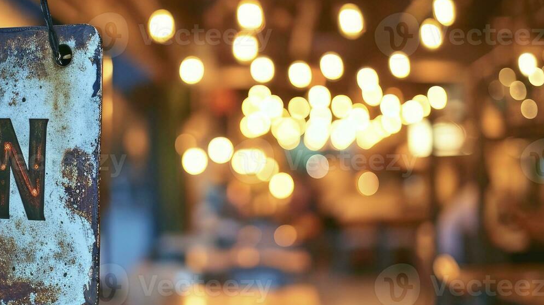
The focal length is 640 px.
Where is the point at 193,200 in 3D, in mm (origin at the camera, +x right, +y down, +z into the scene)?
(-1372, 834, 11104)

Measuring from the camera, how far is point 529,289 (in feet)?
14.8

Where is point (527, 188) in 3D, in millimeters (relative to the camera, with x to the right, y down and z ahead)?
(4293, 617, 11259)

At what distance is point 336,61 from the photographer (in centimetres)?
614

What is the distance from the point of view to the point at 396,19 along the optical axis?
7.54 meters

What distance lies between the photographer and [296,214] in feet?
41.9

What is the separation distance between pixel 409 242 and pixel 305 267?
5568mm

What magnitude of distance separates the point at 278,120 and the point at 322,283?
2.65 m

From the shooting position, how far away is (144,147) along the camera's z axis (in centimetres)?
948

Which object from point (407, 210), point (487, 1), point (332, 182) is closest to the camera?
point (487, 1)

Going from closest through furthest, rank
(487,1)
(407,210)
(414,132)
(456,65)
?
(487,1) < (456,65) < (414,132) < (407,210)

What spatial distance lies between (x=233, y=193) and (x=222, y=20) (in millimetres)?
7069

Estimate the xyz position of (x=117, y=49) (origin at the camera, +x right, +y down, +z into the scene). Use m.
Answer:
(-1.42, -0.94, 5.83)

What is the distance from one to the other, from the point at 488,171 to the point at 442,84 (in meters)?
6.10

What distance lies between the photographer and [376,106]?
1087 centimetres

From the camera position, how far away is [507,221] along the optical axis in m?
7.76

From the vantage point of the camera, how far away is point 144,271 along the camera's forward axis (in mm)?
5064

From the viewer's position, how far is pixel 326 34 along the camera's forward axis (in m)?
9.08

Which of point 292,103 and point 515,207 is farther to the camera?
point 292,103

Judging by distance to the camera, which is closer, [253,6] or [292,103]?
[253,6]

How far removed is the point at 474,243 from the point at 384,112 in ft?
10.3

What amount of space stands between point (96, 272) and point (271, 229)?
26.1ft
